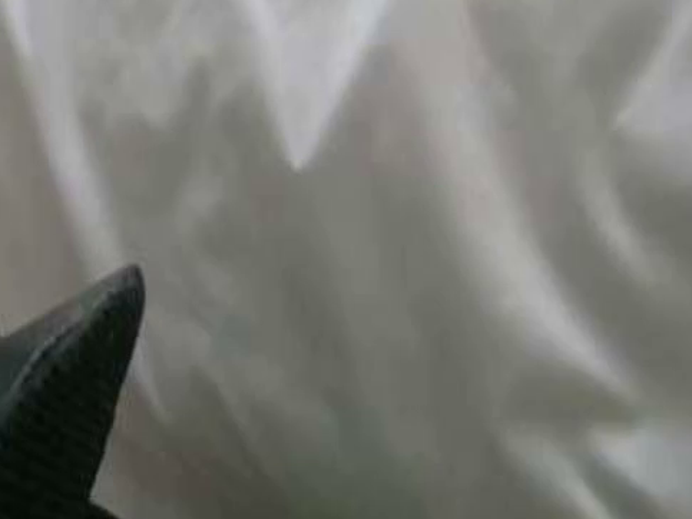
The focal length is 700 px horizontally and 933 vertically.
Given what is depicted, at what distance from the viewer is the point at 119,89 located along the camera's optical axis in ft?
1.116

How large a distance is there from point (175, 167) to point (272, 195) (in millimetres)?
56

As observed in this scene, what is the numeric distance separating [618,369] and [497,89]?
84mm

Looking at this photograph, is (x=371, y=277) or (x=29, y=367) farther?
(x=371, y=277)

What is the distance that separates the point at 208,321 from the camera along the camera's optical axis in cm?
31.3

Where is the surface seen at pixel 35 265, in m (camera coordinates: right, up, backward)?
(-0.159, -0.003, -0.370)

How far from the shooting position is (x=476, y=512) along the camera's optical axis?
25.0cm

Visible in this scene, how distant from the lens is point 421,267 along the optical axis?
25.8cm

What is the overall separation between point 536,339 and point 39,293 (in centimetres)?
26.1

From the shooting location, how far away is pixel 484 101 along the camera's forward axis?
25.0 centimetres

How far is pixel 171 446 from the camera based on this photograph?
0.333m

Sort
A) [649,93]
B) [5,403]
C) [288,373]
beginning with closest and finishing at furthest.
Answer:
1. [5,403]
2. [649,93]
3. [288,373]

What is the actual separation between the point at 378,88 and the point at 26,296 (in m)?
0.218

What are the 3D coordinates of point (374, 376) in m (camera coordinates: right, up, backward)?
(0.012, -0.034, -0.268)

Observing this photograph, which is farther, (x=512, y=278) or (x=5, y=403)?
(x=512, y=278)

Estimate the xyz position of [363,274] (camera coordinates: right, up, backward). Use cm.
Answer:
(0.7, -0.5, -27.1)

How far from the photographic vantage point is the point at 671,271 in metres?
0.218

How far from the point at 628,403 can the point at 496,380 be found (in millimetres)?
45

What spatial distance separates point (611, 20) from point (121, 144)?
223mm

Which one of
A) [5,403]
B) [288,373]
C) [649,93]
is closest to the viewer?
[5,403]

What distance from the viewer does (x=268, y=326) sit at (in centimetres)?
29.6

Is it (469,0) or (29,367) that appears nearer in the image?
(29,367)

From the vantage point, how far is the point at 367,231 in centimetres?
27.0
